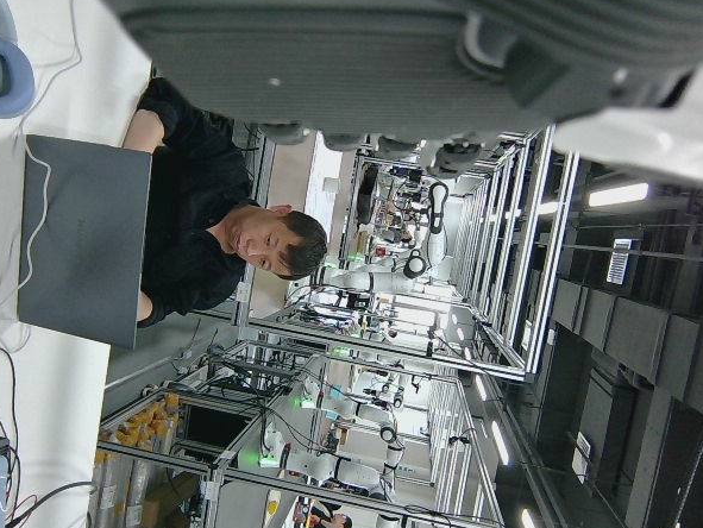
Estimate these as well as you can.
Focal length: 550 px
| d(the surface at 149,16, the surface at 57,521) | 120.4 cm. |
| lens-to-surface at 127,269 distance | 87.5 cm. |
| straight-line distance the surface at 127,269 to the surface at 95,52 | 39.0 cm. |
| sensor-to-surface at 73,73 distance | 91.0 cm. |
